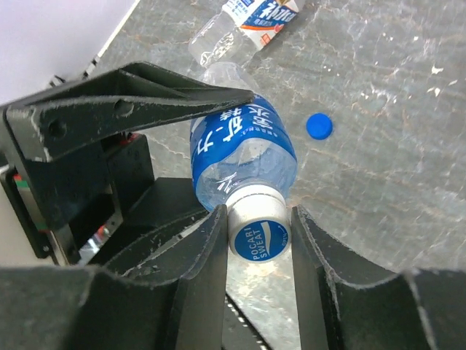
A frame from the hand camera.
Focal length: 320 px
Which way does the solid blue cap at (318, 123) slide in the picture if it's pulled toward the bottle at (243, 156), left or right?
left
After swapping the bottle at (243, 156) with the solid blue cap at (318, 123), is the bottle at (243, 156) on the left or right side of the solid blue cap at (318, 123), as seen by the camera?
right
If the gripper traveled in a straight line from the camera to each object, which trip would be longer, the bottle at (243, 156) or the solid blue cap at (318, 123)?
the solid blue cap
